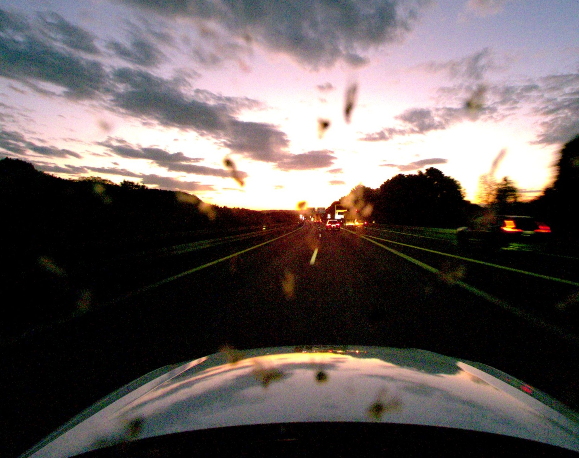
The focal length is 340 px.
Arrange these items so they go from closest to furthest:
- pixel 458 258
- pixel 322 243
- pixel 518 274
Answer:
1. pixel 518 274
2. pixel 458 258
3. pixel 322 243

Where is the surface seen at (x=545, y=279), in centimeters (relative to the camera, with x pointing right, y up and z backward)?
(598, -118, -749)

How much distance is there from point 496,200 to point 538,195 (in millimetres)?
7503

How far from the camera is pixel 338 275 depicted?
9.11 metres

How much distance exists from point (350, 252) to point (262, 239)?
12584 mm

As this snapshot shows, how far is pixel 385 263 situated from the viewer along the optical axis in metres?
11.1

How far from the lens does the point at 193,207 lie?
699 inches

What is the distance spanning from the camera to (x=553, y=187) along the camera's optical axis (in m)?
22.1

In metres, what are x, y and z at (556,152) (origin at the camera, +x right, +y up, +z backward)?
(18.25, 5.16, -21.57)

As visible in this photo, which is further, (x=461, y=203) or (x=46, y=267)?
(x=461, y=203)

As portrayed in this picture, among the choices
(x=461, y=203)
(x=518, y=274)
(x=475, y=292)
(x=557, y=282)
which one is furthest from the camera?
(x=461, y=203)

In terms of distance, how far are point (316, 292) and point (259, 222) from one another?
70.6 ft

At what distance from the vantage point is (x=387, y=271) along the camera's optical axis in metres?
9.41

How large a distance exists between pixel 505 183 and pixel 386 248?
24.7m

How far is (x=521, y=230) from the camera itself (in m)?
12.1

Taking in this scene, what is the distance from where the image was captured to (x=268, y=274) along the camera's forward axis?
9681mm

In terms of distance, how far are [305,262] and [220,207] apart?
34.6 ft

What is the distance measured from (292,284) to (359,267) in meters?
3.24

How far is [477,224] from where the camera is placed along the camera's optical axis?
15.0 metres

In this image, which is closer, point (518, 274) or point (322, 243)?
point (518, 274)

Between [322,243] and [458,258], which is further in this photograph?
[322,243]

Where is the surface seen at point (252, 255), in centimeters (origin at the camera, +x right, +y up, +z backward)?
(-163, -116, -1527)

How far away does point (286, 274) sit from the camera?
966 centimetres
